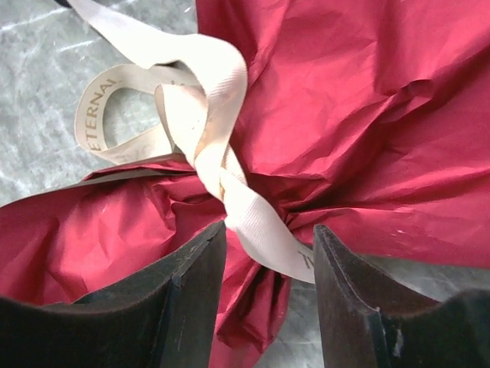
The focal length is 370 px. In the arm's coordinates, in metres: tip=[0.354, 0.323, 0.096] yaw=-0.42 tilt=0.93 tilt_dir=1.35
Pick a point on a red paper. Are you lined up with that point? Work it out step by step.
Red paper: pixel (431, 136)
Where the gripper would land if lowered straight down: (274, 231)
Offset right in the picture: about 0.066 m
Offset up in the picture: about 0.041 m
Picture right, in the arm's axes = (cos(yaw), sin(yaw)) = (cos(-0.42), sin(-0.42)) = (0.913, -0.408)
Picture up, in the arm's axes = (-sin(yaw), cos(yaw)) = (0.408, 0.913)
Move = offset right * picture right + offset up * picture up = 0.066 * (0.913, -0.408) + 0.041 * (0.408, 0.913) = (0.077, 0.011) m
Goal = tip + move = (0.354, 0.323) + (0.077, 0.011) = (0.431, 0.334) m
Distance to move = sqrt(0.077^2 + 0.011^2) = 0.078 m
Lined up (within 0.02 m)? 0.078 >= 0.02, so no
